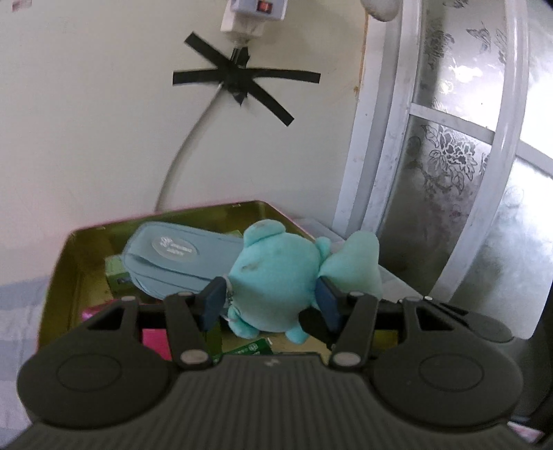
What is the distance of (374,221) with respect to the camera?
0.544m

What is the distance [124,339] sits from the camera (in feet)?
0.207

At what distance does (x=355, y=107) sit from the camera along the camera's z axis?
454 mm

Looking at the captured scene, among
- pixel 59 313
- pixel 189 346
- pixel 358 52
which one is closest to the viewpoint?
pixel 189 346

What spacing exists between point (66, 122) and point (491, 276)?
2.115 ft

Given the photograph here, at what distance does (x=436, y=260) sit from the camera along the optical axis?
0.431m

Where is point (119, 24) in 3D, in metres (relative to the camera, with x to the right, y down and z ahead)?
(-0.184, -0.243, 0.205)

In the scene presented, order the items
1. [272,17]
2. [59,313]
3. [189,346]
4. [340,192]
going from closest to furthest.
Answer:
1. [189,346]
2. [59,313]
3. [272,17]
4. [340,192]

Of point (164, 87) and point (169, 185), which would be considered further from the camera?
point (169, 185)

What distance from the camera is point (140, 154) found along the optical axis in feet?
0.998

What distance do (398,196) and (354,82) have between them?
243 millimetres

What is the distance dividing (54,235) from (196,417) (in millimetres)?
381

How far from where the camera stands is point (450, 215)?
0.391 meters

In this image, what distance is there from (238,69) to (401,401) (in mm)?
368

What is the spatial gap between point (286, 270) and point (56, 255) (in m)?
0.356

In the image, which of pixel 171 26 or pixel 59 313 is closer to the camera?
pixel 59 313

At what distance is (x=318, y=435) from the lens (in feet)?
0.123

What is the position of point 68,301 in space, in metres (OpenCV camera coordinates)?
(-0.237, 0.086, 0.230)

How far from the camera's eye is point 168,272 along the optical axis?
0.881 feet

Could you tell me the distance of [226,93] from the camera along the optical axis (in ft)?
1.058

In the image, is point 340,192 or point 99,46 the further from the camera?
point 340,192

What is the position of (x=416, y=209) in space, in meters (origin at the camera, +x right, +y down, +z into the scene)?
(0.280, -0.034, 0.457)

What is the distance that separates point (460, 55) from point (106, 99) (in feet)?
1.781
